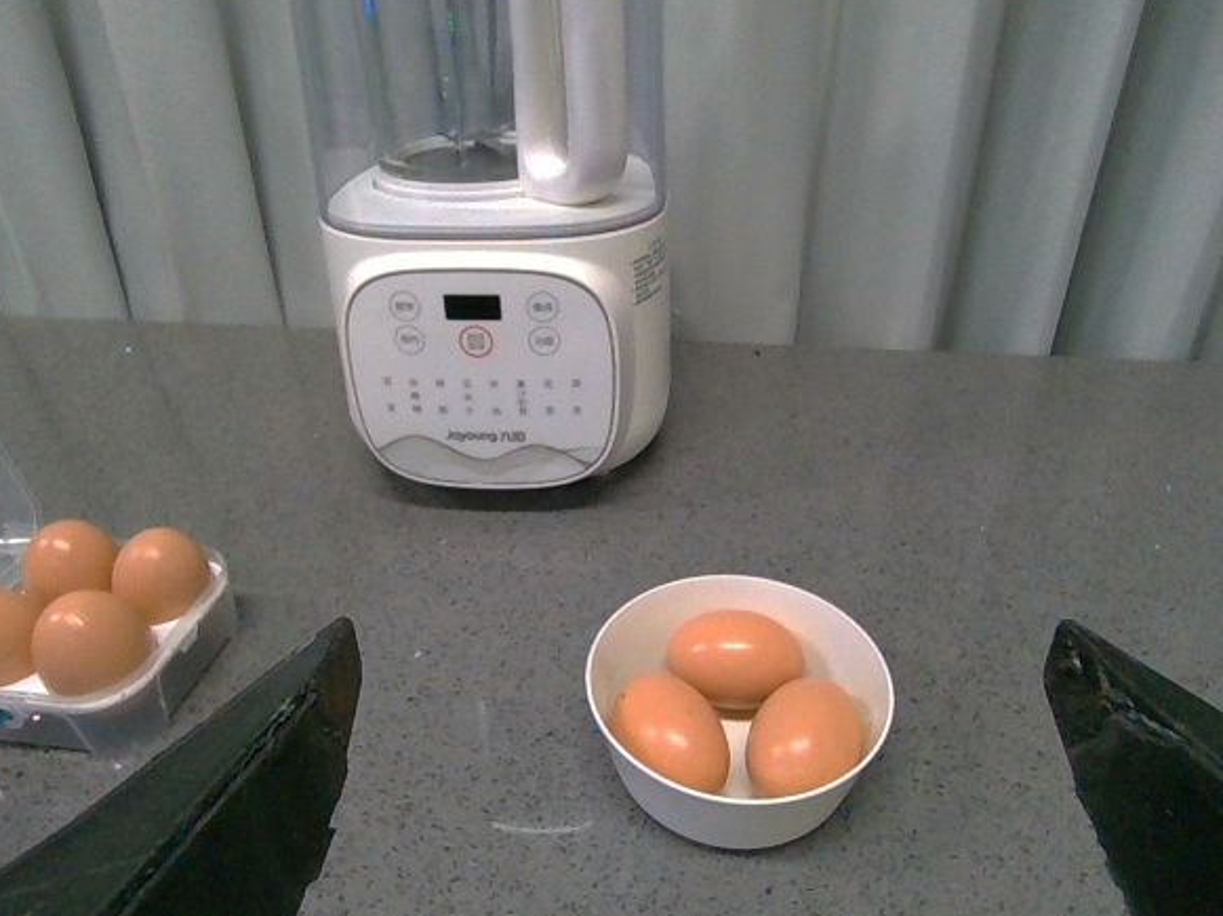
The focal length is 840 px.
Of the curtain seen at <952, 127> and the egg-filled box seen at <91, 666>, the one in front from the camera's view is the egg-filled box.
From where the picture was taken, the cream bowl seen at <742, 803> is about 285 mm away.
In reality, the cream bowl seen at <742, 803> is 116 mm wide.
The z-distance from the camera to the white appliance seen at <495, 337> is 441 mm.
